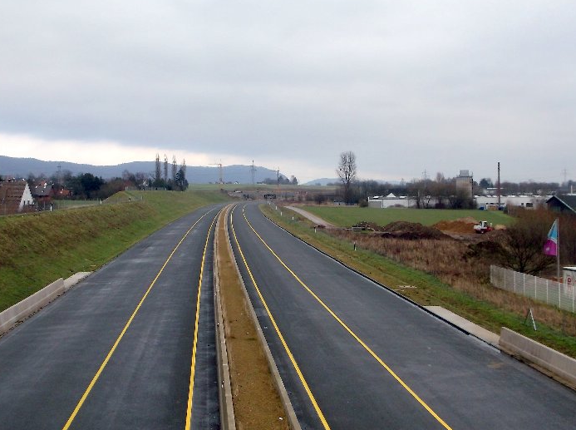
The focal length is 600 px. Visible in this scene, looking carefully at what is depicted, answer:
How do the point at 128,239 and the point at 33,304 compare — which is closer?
the point at 33,304

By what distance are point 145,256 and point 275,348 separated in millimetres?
30599

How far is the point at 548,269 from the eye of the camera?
1946 inches

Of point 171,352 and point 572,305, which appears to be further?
point 572,305

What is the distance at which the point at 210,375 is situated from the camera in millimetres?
19661

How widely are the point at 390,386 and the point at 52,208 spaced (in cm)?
5489

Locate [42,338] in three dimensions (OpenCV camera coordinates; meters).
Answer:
(-9.87, 4.94, 24.59)

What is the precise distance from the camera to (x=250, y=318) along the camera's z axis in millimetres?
26648

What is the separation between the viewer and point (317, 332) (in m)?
25.3

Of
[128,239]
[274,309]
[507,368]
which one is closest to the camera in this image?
[507,368]

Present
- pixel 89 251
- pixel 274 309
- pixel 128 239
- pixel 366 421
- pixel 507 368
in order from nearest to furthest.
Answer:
pixel 366 421 < pixel 507 368 < pixel 274 309 < pixel 89 251 < pixel 128 239

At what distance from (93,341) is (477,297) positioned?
67.5ft

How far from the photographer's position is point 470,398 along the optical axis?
1738 centimetres

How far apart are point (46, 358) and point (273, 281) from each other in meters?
18.0

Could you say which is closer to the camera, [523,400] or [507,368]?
[523,400]

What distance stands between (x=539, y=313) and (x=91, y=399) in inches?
871

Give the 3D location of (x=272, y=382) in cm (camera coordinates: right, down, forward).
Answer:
(-47, 502, 1837)

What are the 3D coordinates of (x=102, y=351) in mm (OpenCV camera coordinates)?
(-6821, 5009, 22484)

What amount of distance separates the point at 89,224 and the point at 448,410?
1995 inches

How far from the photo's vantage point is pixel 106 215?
70.8m

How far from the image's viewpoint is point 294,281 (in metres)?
38.0

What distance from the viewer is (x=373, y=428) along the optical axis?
15.2 meters

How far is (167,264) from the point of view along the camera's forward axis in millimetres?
45647
